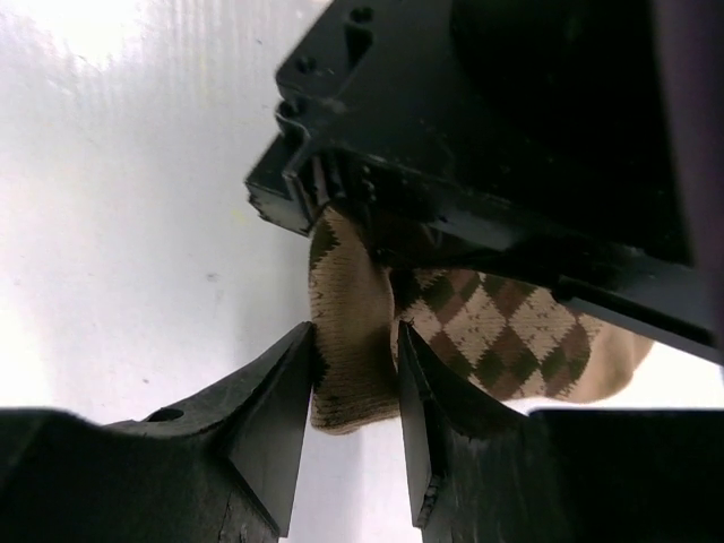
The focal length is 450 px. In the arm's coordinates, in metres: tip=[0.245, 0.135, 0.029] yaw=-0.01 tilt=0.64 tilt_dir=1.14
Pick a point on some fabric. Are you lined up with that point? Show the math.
Fabric: pixel (499, 330)
Where the gripper would land, going straight down: (355, 324)
Offset right in the picture ≈ 0.064 m
Offset up in the picture ≈ -0.017 m
Picture right, in the arm's axes = (cos(yaw), sin(yaw)) = (cos(-0.01), sin(-0.01)) = (1.000, -0.010)
Picture up, in the arm's axes = (-sin(yaw), cos(yaw)) = (0.010, 1.000)
Move = offset right * picture right + offset up * picture up = 0.064 * (1.000, -0.010) + (-0.017) * (0.010, 1.000) = (0.064, -0.018) m
Goal = tip + move = (0.245, 0.135) + (0.064, -0.018) = (0.309, 0.117) m
Length of the move = sqrt(0.064^2 + (-0.018)^2) = 0.066 m
Lined up (within 0.02 m)? 0.066 >= 0.02, so no
